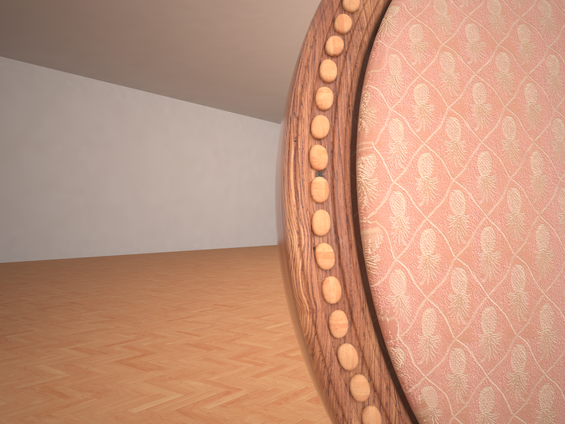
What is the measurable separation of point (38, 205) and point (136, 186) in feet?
7.84

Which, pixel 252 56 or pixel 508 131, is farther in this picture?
pixel 252 56

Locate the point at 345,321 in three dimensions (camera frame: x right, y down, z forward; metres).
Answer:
(0.03, 0.04, 0.20)

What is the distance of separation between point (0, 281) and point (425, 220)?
722cm

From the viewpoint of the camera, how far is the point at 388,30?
0.22m

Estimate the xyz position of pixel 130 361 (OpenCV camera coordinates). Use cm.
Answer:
(-80, 76, 259)

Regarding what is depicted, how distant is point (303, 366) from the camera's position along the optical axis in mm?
2469

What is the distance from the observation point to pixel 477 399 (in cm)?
20

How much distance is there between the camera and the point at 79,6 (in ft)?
24.2

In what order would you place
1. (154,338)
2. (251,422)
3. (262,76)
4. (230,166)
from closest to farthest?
(251,422)
(154,338)
(262,76)
(230,166)

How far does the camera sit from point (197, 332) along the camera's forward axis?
3270 millimetres

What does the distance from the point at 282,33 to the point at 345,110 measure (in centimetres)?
886

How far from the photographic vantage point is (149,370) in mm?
2428

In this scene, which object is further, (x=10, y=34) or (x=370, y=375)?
(x=10, y=34)

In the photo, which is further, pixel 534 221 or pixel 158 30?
pixel 158 30

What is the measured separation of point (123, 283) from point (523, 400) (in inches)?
243

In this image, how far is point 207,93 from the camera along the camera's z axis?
12.3m

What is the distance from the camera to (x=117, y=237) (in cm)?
1144

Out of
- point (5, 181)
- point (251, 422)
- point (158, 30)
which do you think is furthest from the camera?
point (5, 181)

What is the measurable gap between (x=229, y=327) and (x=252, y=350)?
0.64m

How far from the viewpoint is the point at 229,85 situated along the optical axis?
1163 centimetres

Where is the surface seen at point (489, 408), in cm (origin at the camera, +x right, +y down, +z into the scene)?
(9, 8, 20)

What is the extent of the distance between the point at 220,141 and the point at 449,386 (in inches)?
560
